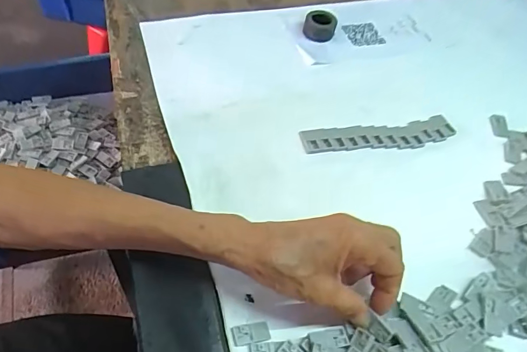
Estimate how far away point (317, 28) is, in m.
0.48
